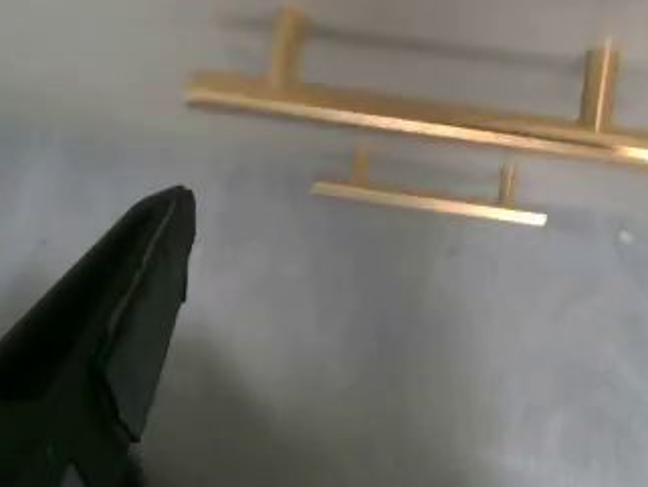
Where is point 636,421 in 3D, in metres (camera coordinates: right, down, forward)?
(0.287, 0.164, 0.586)

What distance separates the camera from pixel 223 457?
2.105 feet

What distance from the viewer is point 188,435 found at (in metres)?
0.643

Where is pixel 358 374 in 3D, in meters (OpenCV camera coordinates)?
(0.033, 0.121, 0.618)

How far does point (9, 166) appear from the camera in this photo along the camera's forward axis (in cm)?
68.3

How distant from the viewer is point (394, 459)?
615mm

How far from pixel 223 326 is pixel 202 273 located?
0.174 ft

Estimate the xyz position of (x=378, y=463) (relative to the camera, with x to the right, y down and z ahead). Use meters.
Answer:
(0.052, 0.202, 0.616)

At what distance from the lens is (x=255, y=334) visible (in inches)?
24.84

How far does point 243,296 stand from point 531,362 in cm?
27.4

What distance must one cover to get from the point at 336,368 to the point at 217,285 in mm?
135

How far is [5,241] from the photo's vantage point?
67.8 centimetres

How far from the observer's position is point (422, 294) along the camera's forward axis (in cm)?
61.1

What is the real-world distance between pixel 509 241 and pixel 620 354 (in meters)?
0.145

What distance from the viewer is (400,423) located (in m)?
0.613

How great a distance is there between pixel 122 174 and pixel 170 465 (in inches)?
10.98

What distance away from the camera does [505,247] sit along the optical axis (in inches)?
23.69

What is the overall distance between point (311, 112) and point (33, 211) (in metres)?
0.535
